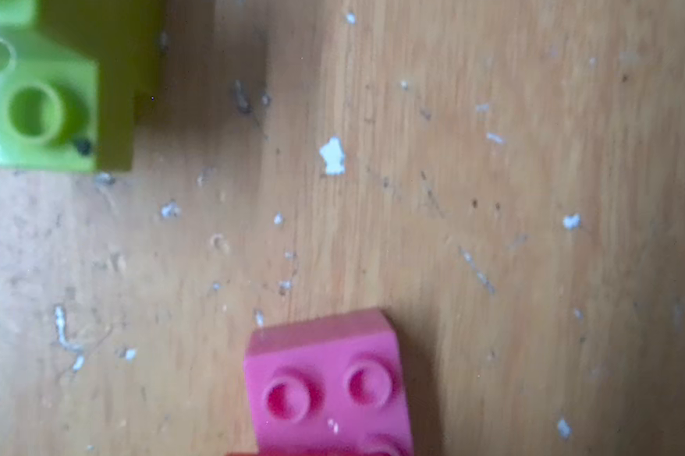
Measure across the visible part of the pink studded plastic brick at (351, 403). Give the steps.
Real span: about 2.9 cm
Opposite edges: (253, 418), (405, 395)
Span in the image = sqrt((405 - 253)^2 + (418 - 395)^2) = 154 px
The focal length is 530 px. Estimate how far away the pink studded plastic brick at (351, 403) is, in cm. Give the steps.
Depth = focal length * real span / span in the image = 530 * 2.9 / 154 = 10.0 cm
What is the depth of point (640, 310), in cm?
12.5
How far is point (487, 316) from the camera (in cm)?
12.5
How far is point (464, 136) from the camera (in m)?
0.121
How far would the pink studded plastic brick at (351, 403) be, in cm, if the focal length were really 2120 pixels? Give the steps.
Depth = focal length * real span / span in the image = 2120 * 2.9 / 154 = 39.9 cm
